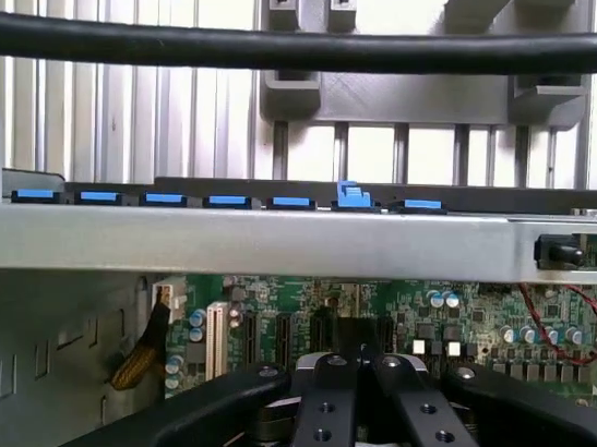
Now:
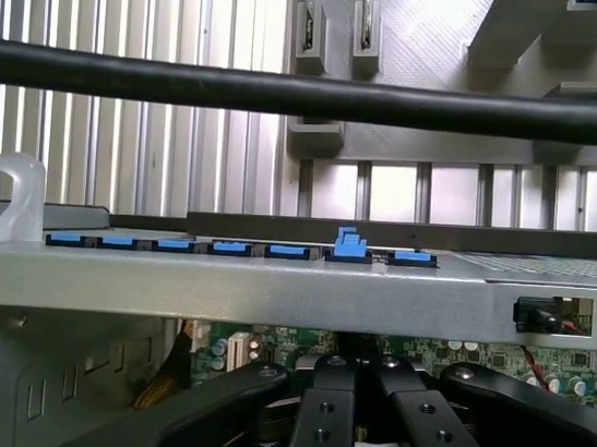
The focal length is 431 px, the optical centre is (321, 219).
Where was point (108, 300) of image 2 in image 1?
[98, 256]
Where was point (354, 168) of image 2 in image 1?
[330, 129]
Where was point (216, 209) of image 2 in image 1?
[185, 175]
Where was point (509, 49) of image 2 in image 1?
[486, 7]
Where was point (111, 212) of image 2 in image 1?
[67, 180]
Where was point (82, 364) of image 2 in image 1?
[54, 339]
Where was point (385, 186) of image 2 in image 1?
[363, 149]
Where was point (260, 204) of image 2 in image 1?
[232, 169]
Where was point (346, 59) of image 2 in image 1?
[321, 14]
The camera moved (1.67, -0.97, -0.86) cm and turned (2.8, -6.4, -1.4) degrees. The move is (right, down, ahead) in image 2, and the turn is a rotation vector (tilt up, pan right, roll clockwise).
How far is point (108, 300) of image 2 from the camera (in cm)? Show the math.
Match in image 1: (98, 256)
Lens distortion: small
Corrected for the turn = (98, 256) rotated by (-2.8, 6.4, 1.4) degrees = (154, 270)
Shift in x = 154 - 108 = 46 px
Pixels from centre = 154 - 321 = -167 px
Depth = (focal length * move right - pixels from centre * move ahead) / shift = (431 * 1.67 - (-167) * (-0.86)) / 46 = (719.77 - 143.62) / 46 = 576.15 / 46 = 12.5 cm
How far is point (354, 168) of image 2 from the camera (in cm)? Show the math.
Match in image 1: (330, 129)
Lens distortion: small
Corrected for the turn = (330, 129) rotated by (-2.8, 6.4, 1.4) degrees = (380, 151)
Shift in x = 380 - 354 = 26 px
Pixels from centre = 380 - 321 = 59 px
Depth = (focal length * move right - pixels from centre * move ahead) / shift = (431 * 1.67 - 59 * (-0.86)) / 26 = (719.77 - (-50.74)) / 26 = 770.51 / 26 = 29.6 cm
